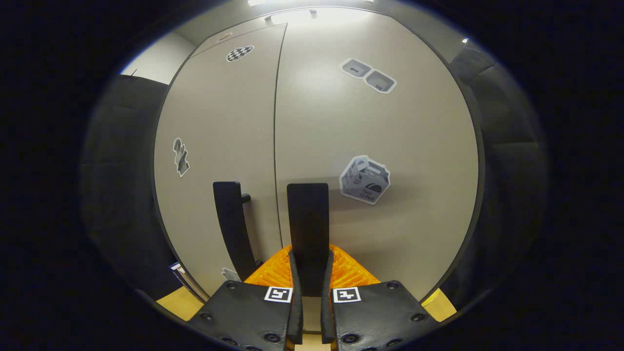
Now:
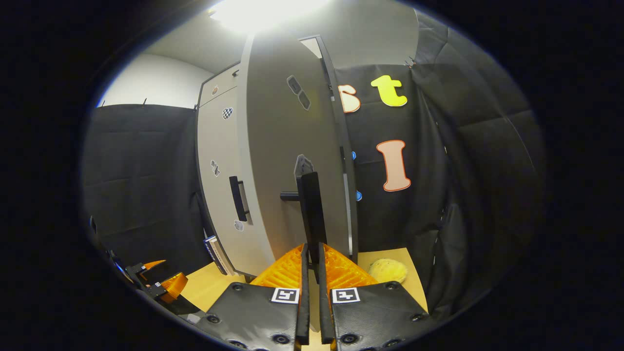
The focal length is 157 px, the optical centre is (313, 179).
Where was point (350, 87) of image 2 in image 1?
hidden
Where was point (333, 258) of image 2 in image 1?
on the gripper
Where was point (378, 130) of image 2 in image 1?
hidden
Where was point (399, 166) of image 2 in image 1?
hidden
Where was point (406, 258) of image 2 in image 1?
hidden
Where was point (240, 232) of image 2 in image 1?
hidden
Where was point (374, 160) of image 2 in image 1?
hidden
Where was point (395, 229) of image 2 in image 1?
hidden
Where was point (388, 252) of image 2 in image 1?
hidden
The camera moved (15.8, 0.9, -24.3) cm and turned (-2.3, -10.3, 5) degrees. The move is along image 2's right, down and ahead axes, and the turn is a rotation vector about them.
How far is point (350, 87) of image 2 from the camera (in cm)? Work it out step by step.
In image 1: hidden, so can't triangulate
Depth ≈ 78.7 cm
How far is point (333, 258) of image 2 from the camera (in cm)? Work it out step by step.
In image 1: it moves with the camera, so can't triangulate
Depth ≈ 11.1 cm
